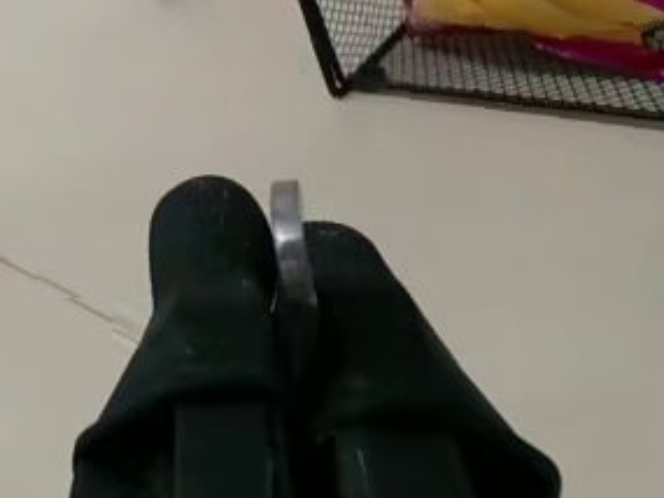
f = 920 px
Prompt: Compute the norm of the vector from pixel column 434, row 47 to pixel column 590, row 133. [inches] Leave out the unit.
Response: 3.8

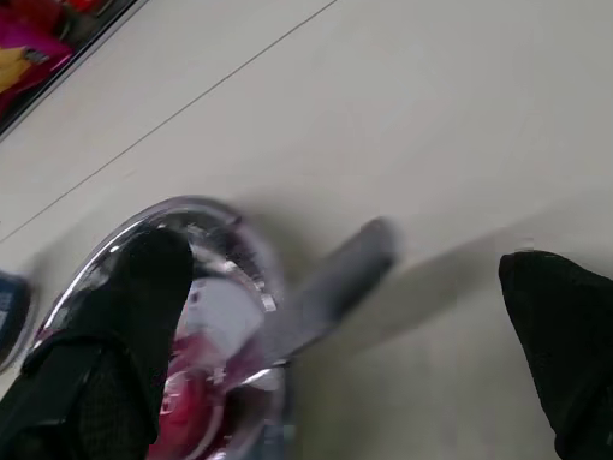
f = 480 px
Prompt: Compute the norm of the vector from pixel column 593, row 435 to pixel column 262, row 328. [inches] Leave out the unit.
Response: 2.9

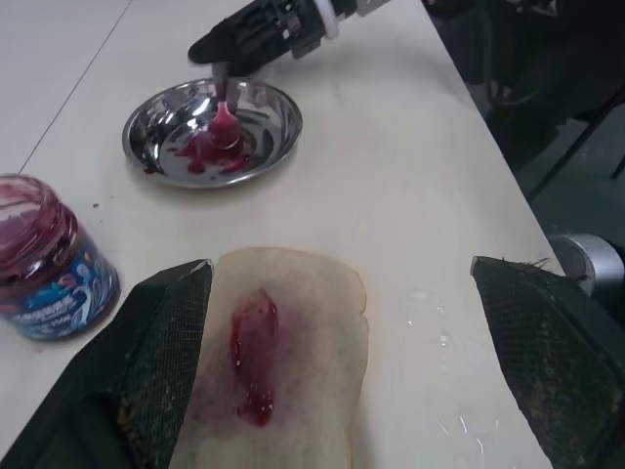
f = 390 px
Prompt: Compute the norm of the vector from pixel column 156, row 130 to pixel column 223, row 419. [inches] Leave out the unit.
Response: 9.5

